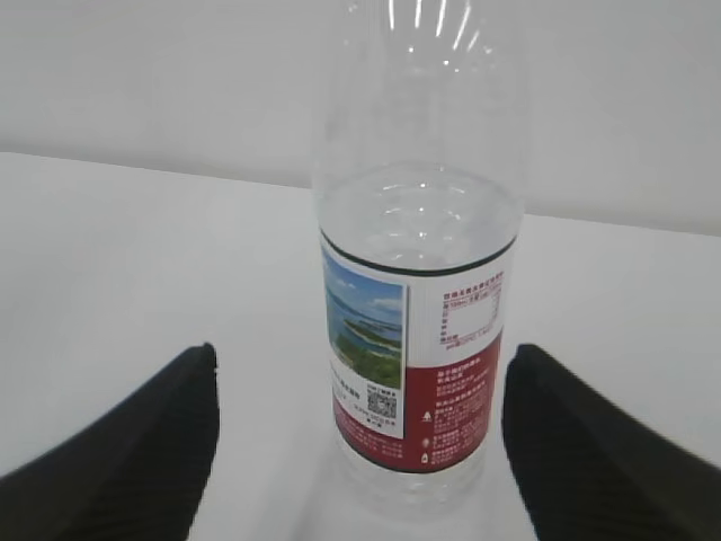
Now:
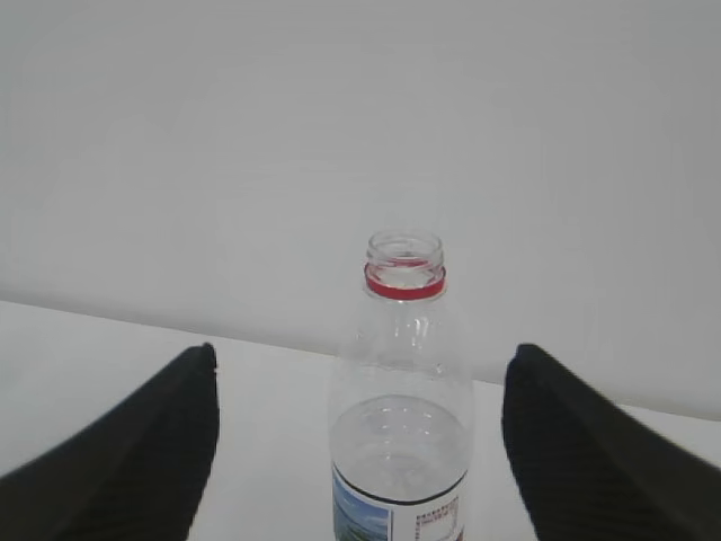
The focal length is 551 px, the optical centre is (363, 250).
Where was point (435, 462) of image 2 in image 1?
[473, 215]
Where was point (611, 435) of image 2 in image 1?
on the gripper
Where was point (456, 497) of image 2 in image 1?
[501, 273]
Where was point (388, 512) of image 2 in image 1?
[402, 289]
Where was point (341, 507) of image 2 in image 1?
[336, 295]
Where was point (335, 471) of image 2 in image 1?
[325, 244]
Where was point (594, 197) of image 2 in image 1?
out of view
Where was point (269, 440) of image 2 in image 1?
[256, 271]
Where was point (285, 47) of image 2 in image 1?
out of view
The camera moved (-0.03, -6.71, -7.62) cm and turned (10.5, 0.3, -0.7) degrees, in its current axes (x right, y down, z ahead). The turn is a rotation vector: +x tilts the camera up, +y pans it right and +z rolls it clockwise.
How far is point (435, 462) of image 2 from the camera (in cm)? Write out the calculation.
In image 1: (473, 215)
Lens distortion: small
With the camera's turn undone = (473, 215) rotated by (-10.5, -0.3, 0.7) degrees = (470, 318)
Parallax in y = 318 − 462 = -144 px
Pixels from centre = 318 − 250 = 68 px
Depth = (focal length × move down − pixels from centre × move ahead) / parallax = (551 × (-6.71) − 68 × (-7.62)) / (-144) = (-3697.21 − (-518.16)) / (-144) = -3179.05 / (-144) = 22.1 cm
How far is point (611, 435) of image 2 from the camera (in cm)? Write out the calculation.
In image 1: it moves with the camera, so can't triangulate
Depth ≈ 8.0 cm
